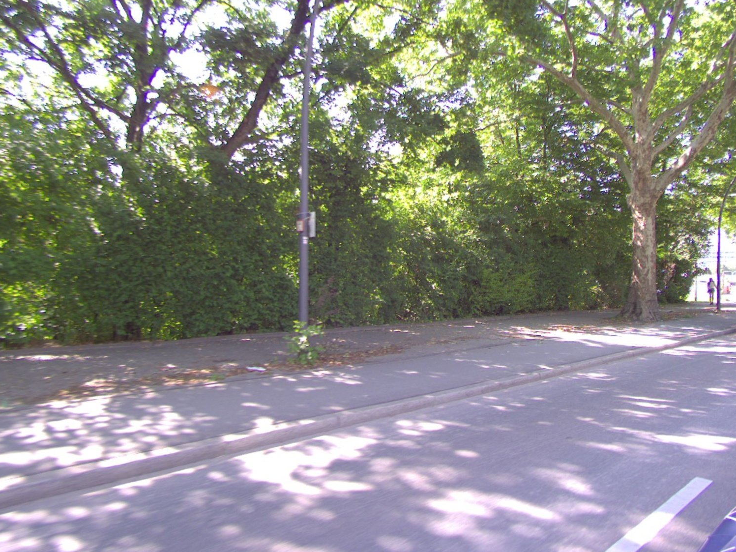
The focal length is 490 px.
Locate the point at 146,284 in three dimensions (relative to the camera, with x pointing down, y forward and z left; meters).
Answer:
(0.17, 9.55, 4.41)

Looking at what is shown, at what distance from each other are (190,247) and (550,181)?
13.7 metres

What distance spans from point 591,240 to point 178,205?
822 inches

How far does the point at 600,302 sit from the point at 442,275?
12624 mm

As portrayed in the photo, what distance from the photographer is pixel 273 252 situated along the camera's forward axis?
1115 cm

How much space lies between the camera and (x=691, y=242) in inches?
1235

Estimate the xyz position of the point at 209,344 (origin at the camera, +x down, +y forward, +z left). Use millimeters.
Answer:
(1337, 9786, 3219)

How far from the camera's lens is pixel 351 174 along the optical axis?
11.7m

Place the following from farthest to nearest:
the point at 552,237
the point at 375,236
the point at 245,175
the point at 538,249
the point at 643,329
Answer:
the point at 552,237 > the point at 538,249 > the point at 643,329 > the point at 375,236 > the point at 245,175

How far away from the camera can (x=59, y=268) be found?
8.44 m

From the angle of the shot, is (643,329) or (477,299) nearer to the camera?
(643,329)

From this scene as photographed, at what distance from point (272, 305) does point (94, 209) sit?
4177 millimetres

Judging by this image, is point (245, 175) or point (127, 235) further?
point (245, 175)

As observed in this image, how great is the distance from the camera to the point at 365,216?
13.9 meters

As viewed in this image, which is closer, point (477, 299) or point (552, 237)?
point (477, 299)

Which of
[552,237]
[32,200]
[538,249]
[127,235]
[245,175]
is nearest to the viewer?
[32,200]

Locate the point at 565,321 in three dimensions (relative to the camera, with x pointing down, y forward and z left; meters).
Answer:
(1.49, 16.92, -6.72)

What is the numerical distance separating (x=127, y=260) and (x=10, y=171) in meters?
2.31

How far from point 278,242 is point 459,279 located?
7217 mm

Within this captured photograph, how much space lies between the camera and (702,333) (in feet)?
46.6

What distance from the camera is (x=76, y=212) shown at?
9147 mm

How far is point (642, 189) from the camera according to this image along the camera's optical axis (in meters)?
18.3

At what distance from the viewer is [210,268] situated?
34.7 ft
